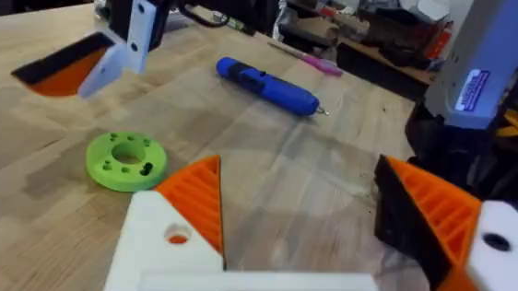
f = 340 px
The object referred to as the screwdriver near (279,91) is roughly 0.235 m long.
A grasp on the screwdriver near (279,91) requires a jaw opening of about 0.045 m.
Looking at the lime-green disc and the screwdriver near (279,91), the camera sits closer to the lime-green disc.
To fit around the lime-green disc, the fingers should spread 0.085 m.
